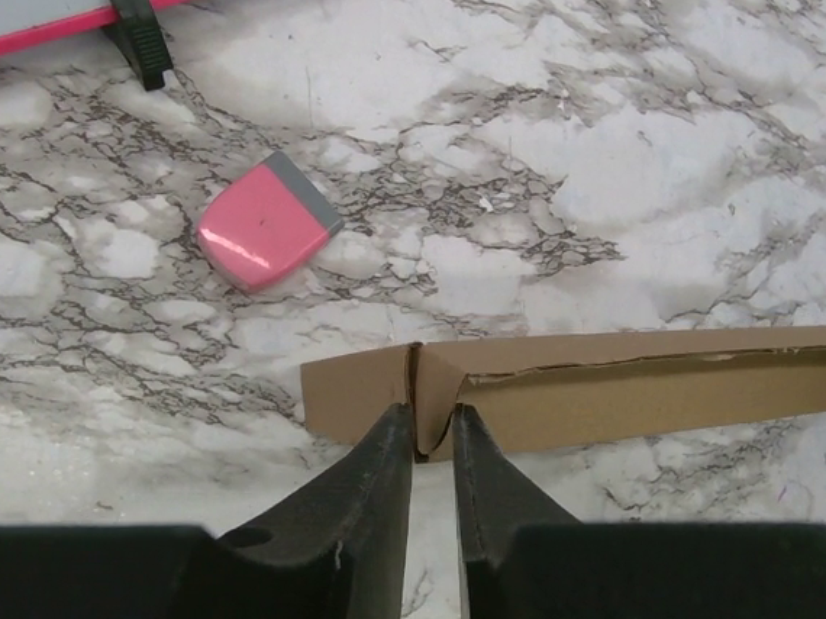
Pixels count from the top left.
Q1. Is my end effector aligned on the cardboard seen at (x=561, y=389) inside 20 mm? True or false?
A1. False.

Q2. How much do the fingers need to go left or right to get in line with the pink eraser seen at (x=270, y=221) (mm)? A rough figure will do.
A2. Left by 72 mm.

